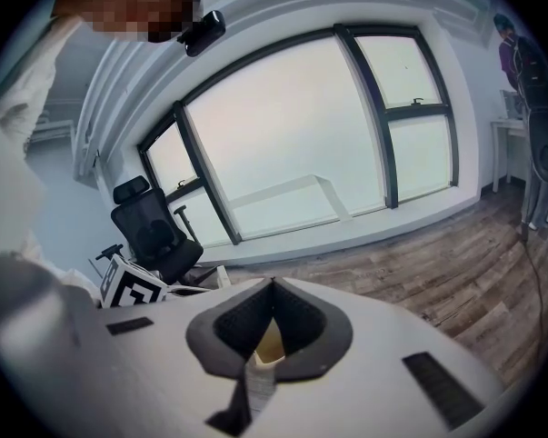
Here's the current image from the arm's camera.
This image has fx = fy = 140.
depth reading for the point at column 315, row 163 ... 110.1 cm
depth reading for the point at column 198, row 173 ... 126.1 cm
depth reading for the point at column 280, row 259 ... 116.9 cm
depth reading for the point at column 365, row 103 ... 77.1 cm
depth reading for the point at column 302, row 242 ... 115.7 cm
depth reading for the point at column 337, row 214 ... 120.4 cm
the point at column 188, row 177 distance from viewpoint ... 139.0 cm
